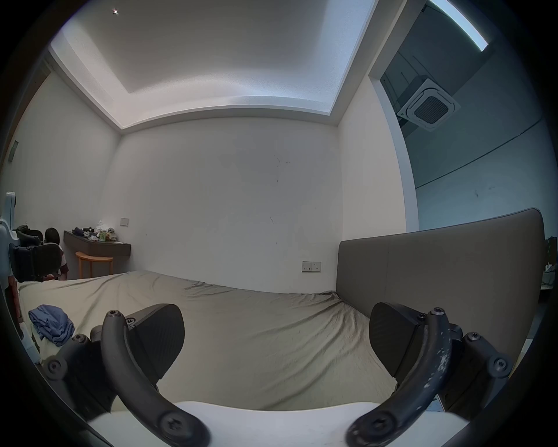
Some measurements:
the surface at [212, 236] z distance from camera: 147 centimeters.
distance from camera to the surface at [204, 322]: 68 centimeters.
range the surface at [298, 174] to the surface at [234, 221]: 78 centimeters.
